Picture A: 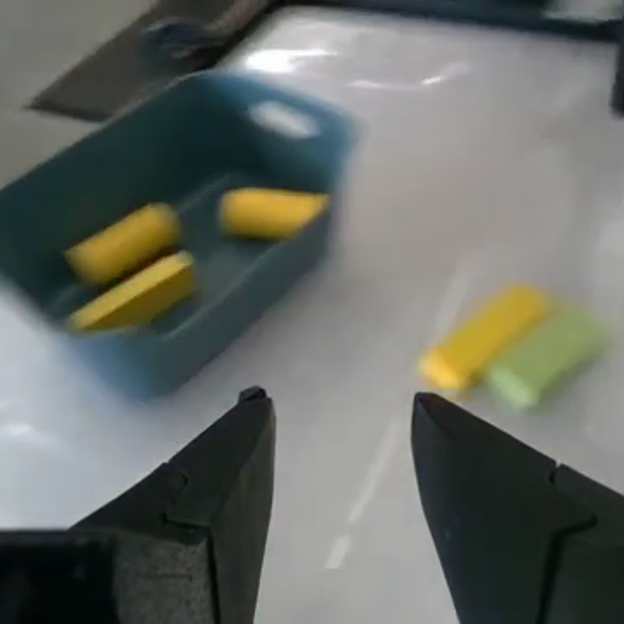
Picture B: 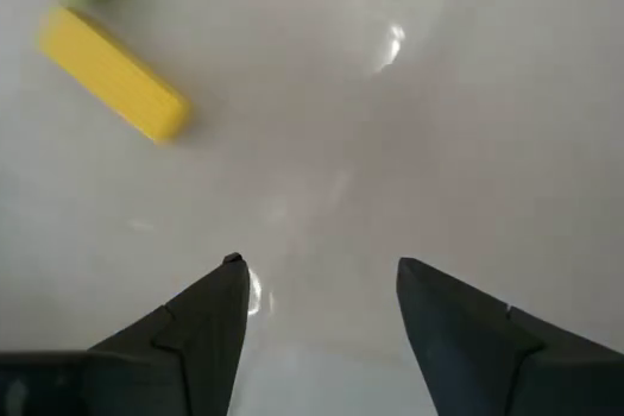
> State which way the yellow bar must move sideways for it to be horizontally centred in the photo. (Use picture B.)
right
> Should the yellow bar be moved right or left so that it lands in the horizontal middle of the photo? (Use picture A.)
left
